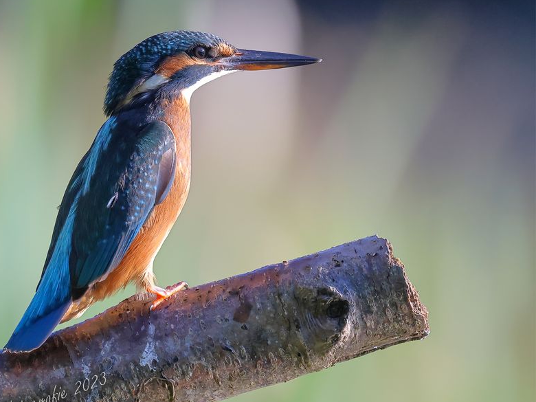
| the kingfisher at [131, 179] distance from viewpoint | 413 mm. |
